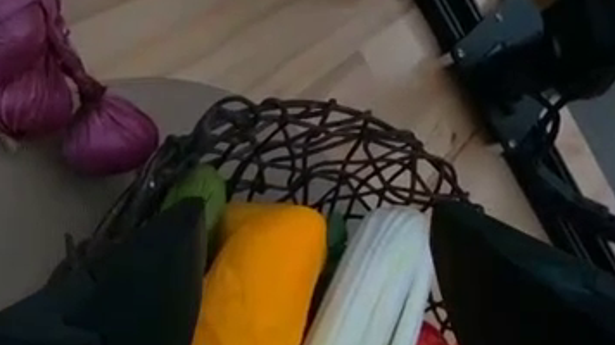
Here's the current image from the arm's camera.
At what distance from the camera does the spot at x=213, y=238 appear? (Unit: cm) Maybe 28.6 cm.
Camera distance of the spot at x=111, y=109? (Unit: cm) It's 28.8 cm away.
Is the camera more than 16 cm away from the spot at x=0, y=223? Yes
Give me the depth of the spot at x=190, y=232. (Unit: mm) It's about 90 mm away.
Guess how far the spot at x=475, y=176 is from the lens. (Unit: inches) Roughly 22.6 in.
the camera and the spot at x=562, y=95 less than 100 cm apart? Yes
